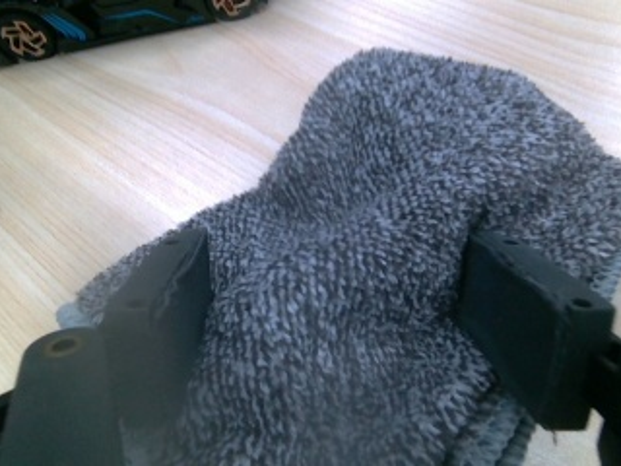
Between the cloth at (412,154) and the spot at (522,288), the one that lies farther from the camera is the cloth at (412,154).
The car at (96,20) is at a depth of 17 cm.
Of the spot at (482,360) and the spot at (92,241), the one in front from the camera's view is the spot at (482,360).
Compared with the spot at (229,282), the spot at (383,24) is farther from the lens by 9 cm.
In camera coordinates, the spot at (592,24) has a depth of 18 cm.
